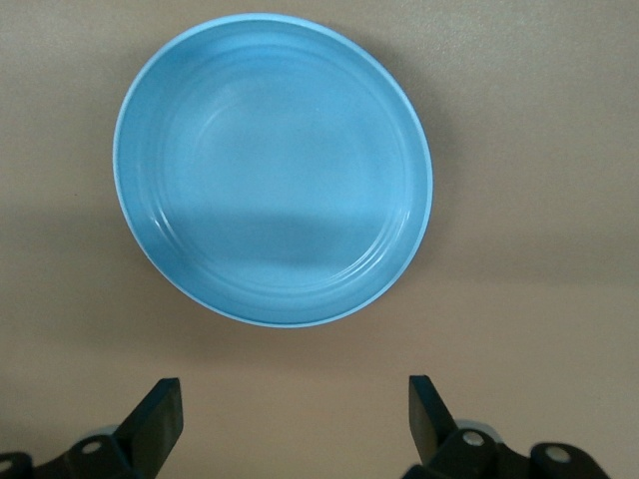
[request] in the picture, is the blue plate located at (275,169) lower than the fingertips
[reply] No.
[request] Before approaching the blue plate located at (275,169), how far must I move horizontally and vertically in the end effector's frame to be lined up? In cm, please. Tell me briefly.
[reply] Shift 2 centimeters left and 10 centimeters up.
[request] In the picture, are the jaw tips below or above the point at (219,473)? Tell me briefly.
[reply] The jaw tips appear above the point at (219,473) in the picture.
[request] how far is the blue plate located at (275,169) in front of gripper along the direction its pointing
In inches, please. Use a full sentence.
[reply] Along where the gripper points, the separation between its tips and the blue plate located at (275,169) is 4 inches.
